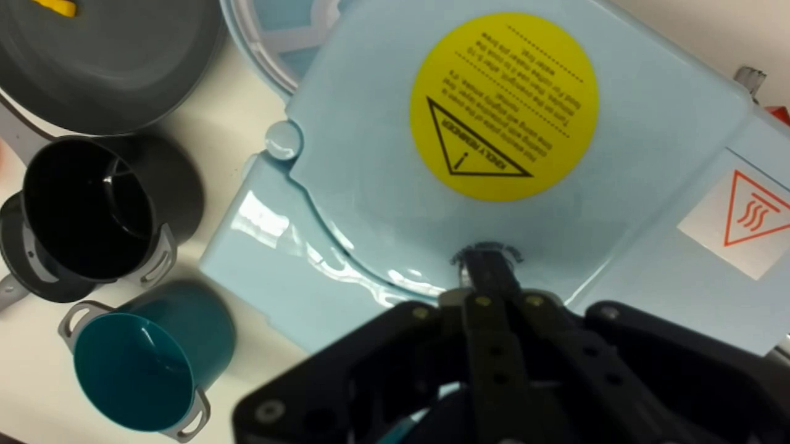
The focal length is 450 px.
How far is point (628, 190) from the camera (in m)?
0.162
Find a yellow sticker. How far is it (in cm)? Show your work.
Pixel: (505, 106)
Opposite edges: (410, 106), (598, 106)
Size in the image = 598 - 410 = 188 px
Physical size ~ 6.5 cm
Distance = focal length * physical size / size in the image = 450 * 6.5 / 188 = 15.6 cm
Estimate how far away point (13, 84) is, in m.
0.387
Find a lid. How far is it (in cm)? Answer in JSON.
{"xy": [506, 217], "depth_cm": 17.0}
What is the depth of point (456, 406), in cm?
9.0
